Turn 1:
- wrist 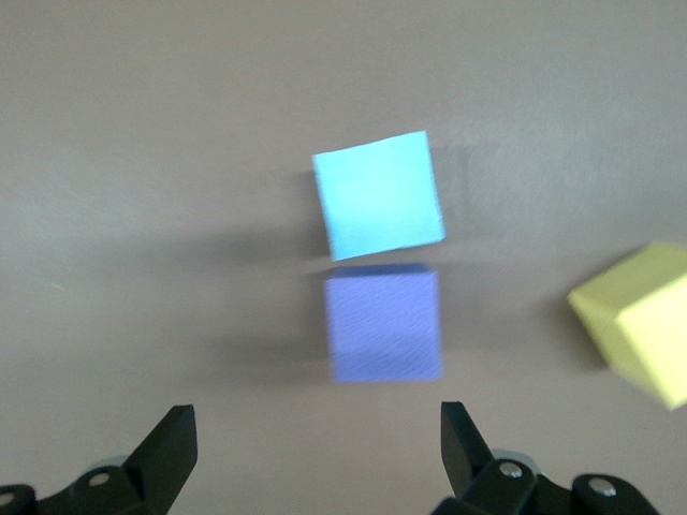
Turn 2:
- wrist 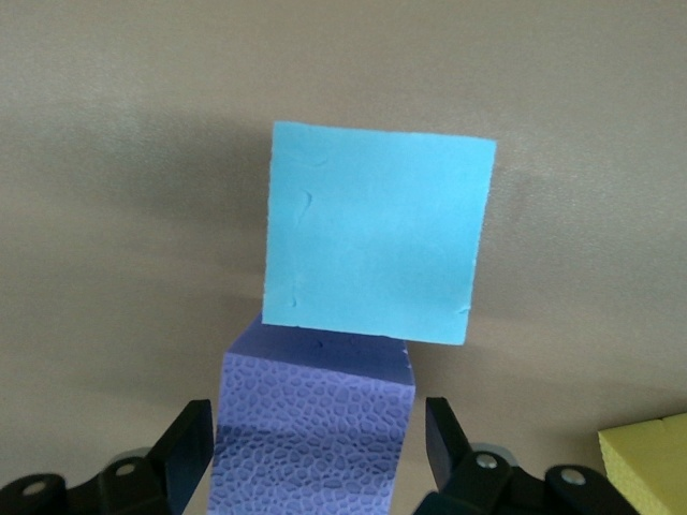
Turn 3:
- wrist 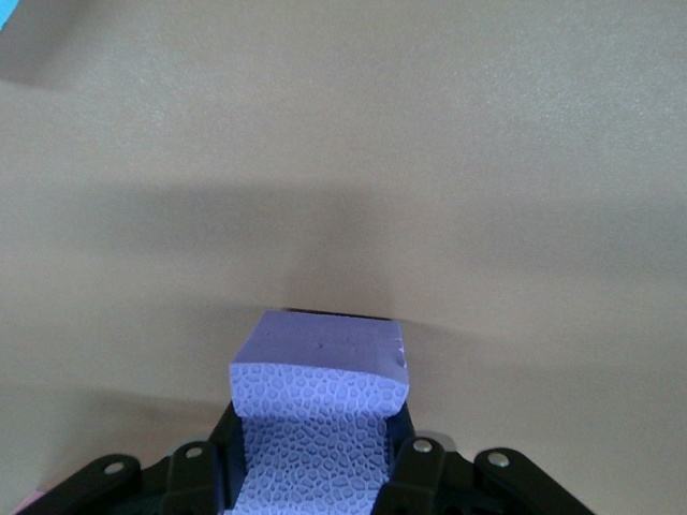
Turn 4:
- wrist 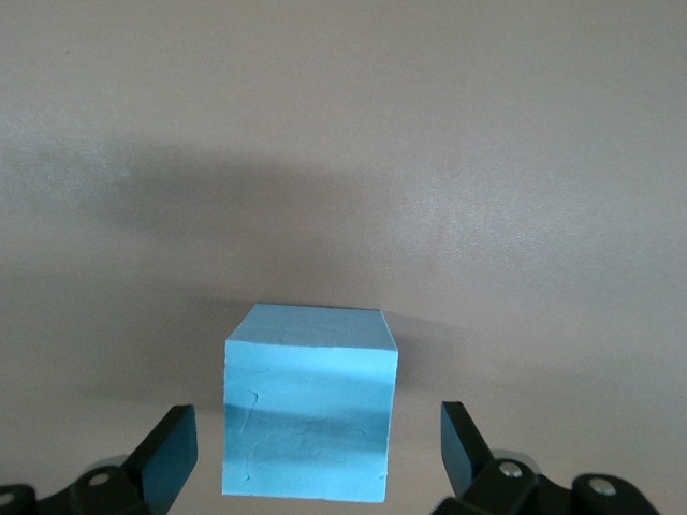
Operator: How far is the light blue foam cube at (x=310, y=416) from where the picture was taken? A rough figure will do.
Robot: The camera sees the light blue foam cube at (x=310, y=416) at a depth of 150 millimetres.
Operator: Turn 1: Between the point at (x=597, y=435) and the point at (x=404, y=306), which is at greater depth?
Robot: Of the point at (x=597, y=435) and the point at (x=404, y=306), the one sitting further away is the point at (x=597, y=435).
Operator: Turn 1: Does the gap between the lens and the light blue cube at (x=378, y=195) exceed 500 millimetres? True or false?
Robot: false
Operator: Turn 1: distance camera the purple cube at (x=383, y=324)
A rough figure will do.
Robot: The camera sees the purple cube at (x=383, y=324) at a depth of 231 millimetres.
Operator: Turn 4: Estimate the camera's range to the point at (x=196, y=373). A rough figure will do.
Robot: From the lens, the point at (x=196, y=373) is about 206 millimetres away.
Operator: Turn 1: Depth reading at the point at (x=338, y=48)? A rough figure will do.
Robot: The z-distance from the camera to the point at (x=338, y=48) is 273 millimetres.
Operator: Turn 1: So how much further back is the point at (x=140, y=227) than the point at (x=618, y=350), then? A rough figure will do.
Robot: Subtracting the depth of the point at (x=618, y=350) from that of the point at (x=140, y=227) gives 50 millimetres.
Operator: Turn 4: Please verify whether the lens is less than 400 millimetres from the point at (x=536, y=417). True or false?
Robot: true
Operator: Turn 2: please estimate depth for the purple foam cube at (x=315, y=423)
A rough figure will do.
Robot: The camera sees the purple foam cube at (x=315, y=423) at a depth of 129 millimetres.
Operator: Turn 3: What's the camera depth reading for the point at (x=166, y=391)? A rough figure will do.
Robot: The distance between the lens and the point at (x=166, y=391) is 216 millimetres.
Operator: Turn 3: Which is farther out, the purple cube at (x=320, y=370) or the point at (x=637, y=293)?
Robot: Depth comparison of the purple cube at (x=320, y=370) and the point at (x=637, y=293): the farther is the point at (x=637, y=293).
